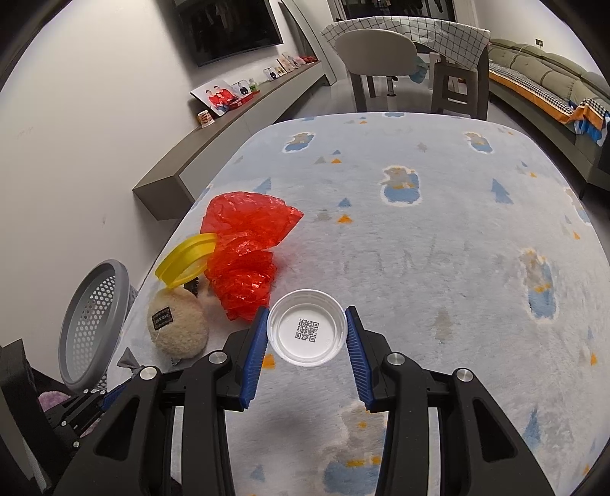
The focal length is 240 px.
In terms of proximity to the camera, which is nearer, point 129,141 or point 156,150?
point 129,141

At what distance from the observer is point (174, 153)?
0.859 metres

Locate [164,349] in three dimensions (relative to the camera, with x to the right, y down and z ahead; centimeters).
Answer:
(-13.3, 8.4, 18.0)

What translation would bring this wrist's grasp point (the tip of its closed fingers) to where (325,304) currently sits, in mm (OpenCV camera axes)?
(9, -13, -3)

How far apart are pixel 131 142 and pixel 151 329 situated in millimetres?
996

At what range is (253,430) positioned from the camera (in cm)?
15.2

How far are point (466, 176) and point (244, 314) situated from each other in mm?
334

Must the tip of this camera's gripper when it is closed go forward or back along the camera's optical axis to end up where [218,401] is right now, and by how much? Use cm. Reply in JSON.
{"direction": "back", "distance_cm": 6.9}

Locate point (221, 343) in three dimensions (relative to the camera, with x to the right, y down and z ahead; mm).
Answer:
(-83, 81, 208)

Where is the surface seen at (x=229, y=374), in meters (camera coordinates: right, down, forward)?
(-0.027, 0.040, 0.072)

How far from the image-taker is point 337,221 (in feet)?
0.875

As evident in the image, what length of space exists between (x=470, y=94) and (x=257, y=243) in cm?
156.0

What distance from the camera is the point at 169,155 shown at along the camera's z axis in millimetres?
862

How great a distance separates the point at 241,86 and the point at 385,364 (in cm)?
169.4

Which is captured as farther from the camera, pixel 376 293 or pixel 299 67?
pixel 299 67

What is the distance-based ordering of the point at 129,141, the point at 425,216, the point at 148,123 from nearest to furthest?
the point at 425,216 → the point at 129,141 → the point at 148,123

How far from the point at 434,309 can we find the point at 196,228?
33.3 centimetres

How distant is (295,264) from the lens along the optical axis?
245mm

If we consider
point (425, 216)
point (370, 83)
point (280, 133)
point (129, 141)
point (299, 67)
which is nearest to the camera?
point (425, 216)

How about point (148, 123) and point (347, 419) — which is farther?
point (148, 123)

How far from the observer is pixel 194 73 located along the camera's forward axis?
92.0cm

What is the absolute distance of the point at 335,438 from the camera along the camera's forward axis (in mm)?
137

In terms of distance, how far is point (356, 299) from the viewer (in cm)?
20.4

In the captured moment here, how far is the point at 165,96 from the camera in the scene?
0.804m

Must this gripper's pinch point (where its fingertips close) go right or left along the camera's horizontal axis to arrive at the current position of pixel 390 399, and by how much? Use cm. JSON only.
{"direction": "right", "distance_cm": 2.6}

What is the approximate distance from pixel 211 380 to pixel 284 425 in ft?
0.415

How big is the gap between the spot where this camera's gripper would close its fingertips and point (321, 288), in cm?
9.2
